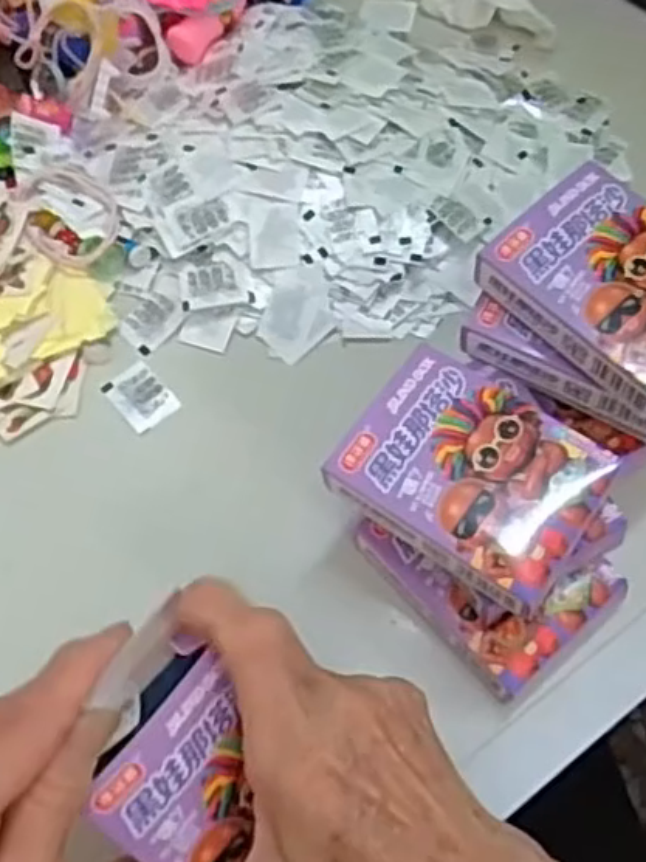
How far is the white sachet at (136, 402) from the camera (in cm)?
42.5
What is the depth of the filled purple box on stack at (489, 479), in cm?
34.3
